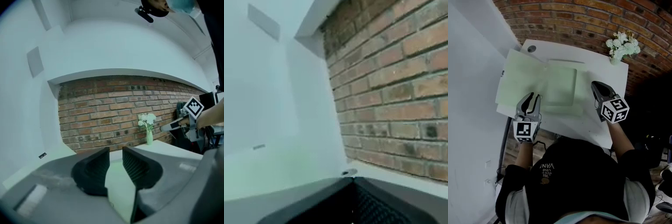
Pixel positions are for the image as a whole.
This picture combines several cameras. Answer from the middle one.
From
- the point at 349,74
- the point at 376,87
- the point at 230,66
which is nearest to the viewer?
the point at 376,87

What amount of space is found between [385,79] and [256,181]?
2.391 ft

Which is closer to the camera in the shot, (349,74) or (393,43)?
(393,43)

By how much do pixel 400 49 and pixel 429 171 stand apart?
1.172 ft

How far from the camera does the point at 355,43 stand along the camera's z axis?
574mm

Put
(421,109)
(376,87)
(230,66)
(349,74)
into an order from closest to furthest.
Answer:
(421,109) → (376,87) → (349,74) → (230,66)

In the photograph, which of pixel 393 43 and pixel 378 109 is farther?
pixel 378 109

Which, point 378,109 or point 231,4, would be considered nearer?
point 378,109

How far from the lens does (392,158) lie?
1.723 feet

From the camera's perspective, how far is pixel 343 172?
25.15 inches

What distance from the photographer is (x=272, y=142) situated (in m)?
0.788

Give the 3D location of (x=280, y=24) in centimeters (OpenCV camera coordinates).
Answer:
(-29.4, -43.6, 73.8)

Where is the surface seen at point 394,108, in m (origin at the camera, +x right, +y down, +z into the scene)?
(0.179, -0.010, 0.475)

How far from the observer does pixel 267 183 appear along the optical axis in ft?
2.389

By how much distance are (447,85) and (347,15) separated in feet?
1.575

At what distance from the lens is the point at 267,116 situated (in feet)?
2.574

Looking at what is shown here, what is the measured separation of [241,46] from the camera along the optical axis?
74.4 cm

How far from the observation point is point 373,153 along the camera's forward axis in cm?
60.8

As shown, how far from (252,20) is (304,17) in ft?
1.288

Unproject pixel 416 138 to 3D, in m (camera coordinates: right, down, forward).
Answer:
(0.227, 0.078, 0.422)

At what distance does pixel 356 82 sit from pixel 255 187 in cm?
67.3

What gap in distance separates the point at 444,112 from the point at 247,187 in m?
0.844

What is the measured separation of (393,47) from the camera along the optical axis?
43.0 cm
